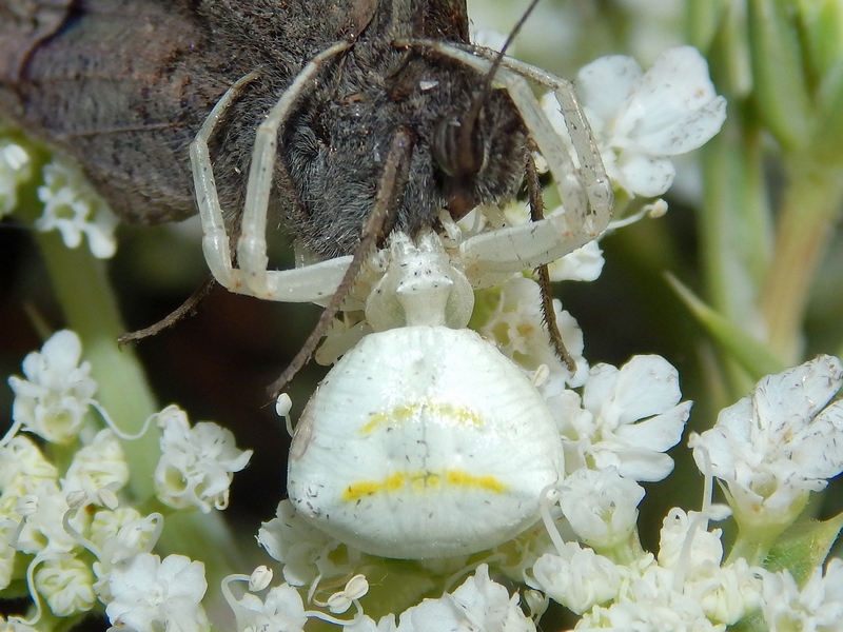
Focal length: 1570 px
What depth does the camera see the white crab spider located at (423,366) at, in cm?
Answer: The white crab spider located at (423,366) is at a depth of 4.1 cm.
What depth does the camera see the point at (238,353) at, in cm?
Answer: The point at (238,353) is at a depth of 5.9 cm.
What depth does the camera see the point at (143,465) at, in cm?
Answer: The point at (143,465) is at a depth of 5.0 cm.
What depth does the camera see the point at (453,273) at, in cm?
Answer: The point at (453,273) is at a depth of 4.3 cm.
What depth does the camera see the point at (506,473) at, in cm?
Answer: The point at (506,473) is at a depth of 4.1 cm.
